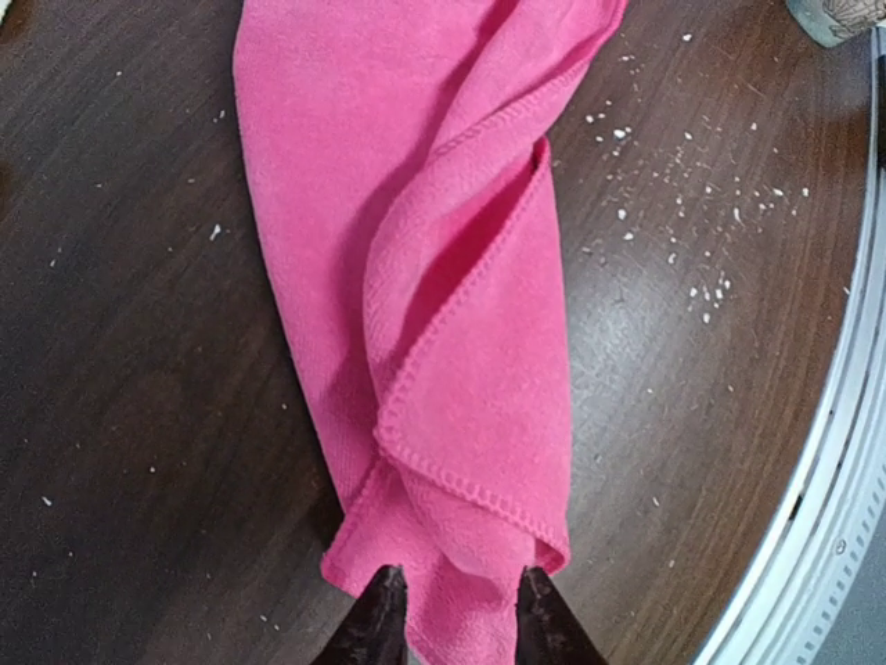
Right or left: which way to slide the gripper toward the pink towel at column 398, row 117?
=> Left
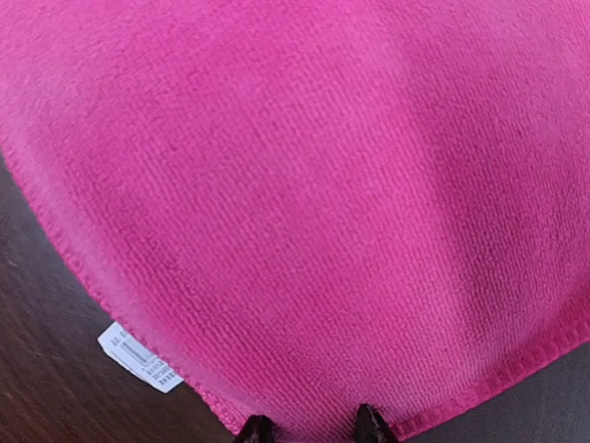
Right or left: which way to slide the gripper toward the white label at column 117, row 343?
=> Left
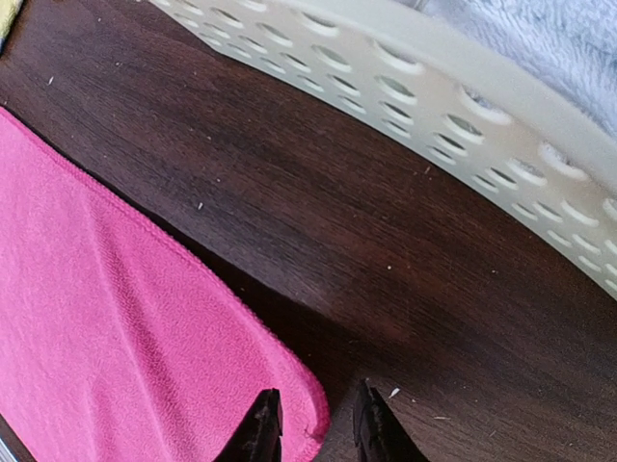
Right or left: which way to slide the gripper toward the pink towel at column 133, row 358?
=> Left
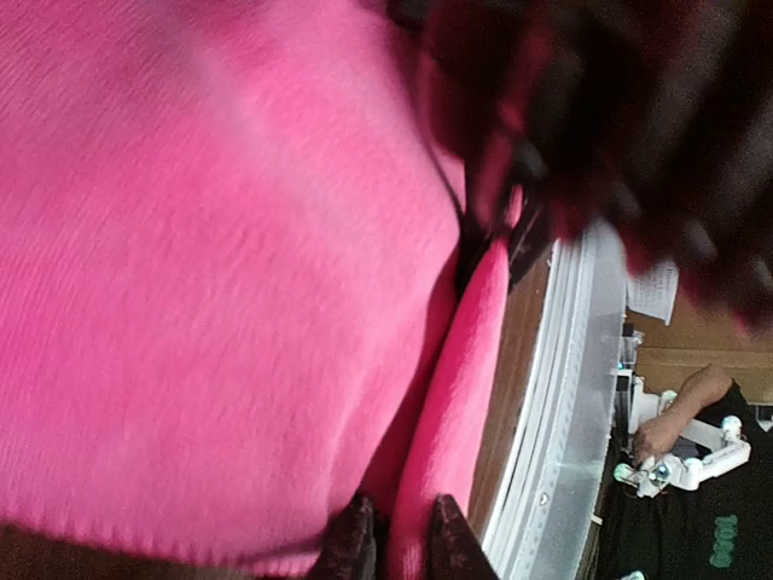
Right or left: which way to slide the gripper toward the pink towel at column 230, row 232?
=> Left
